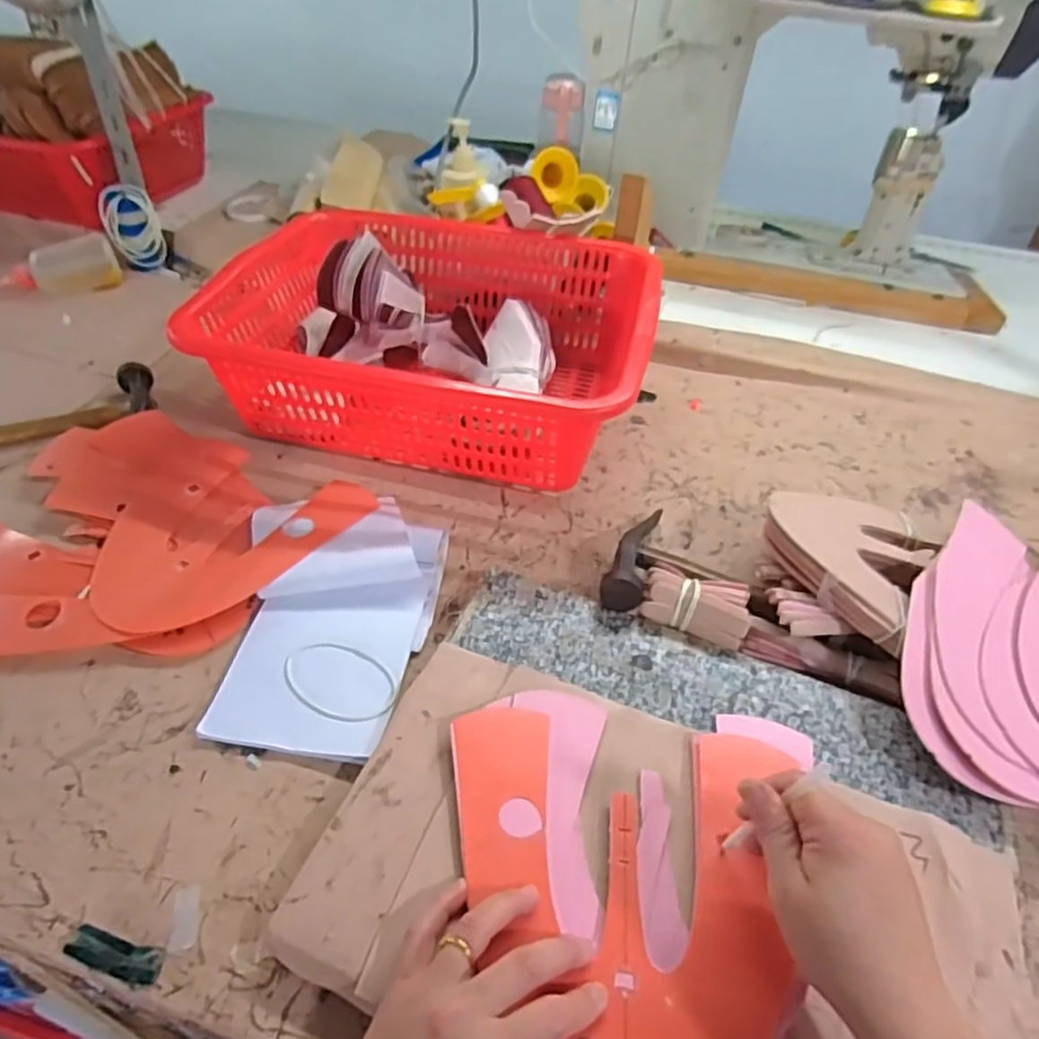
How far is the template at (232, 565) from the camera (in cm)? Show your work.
Edges: (91, 589), (377, 504)
Physical span ≈ 25.6 cm
Span in the image = √((377 - 91)² + (589 - 504)²) = 298 px
Focal length ≈ 690 px
Distance = focal length × physical span / span in the image = 690 × 25.6 / 298 = 59.3 cm
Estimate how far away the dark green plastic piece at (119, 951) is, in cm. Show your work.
Edges: (68, 940), (160, 972)
Physical span ≈ 5.4 cm
Span in the image = √((160 - 68)² + (972 - 940)²) = 97 px
Distance = focal length × physical span / span in the image = 690 × 5.4 / 97 = 38.4 cm
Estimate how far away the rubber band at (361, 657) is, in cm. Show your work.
Edges: (284, 667), (397, 699)
Physical span ≈ 8.7 cm
Span in the image = √((397 - 284)² + (699 - 667)²) = 117 px
Distance = focal length × physical span / span in the image = 690 × 8.7 / 117 = 51.3 cm
